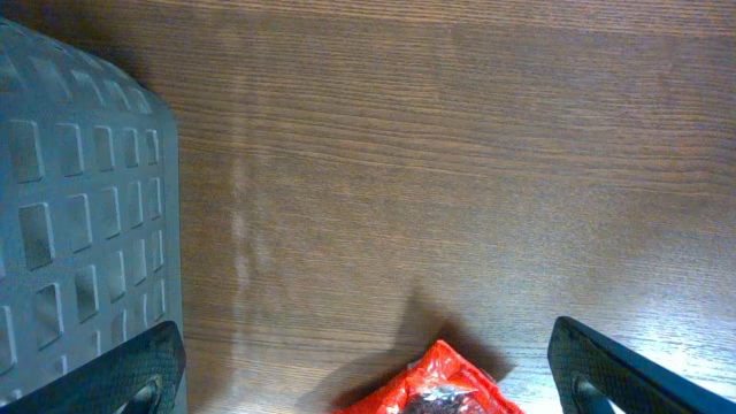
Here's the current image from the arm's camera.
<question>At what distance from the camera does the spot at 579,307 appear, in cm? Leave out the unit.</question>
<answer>29</answer>
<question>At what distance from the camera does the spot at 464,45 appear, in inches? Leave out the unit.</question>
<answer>10</answer>
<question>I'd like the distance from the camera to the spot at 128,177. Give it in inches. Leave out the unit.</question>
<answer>8</answer>
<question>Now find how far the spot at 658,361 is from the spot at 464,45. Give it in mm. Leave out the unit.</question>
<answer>287</answer>
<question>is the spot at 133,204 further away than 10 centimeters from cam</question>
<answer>Yes.</answer>
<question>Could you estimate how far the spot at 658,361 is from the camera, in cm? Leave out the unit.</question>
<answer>29</answer>
